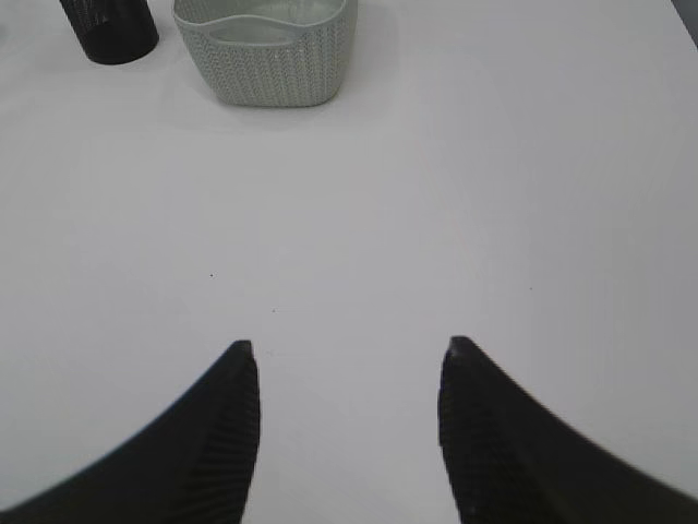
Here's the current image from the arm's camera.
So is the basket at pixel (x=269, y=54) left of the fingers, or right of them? Hmm, left.
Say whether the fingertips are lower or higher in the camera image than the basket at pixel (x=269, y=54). In the camera image, the fingertips appear lower than the basket at pixel (x=269, y=54).
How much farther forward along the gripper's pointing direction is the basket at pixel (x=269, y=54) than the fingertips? Around 15 inches forward.
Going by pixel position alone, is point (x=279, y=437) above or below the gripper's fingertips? In the frame, point (x=279, y=437) is below the gripper's fingertips.
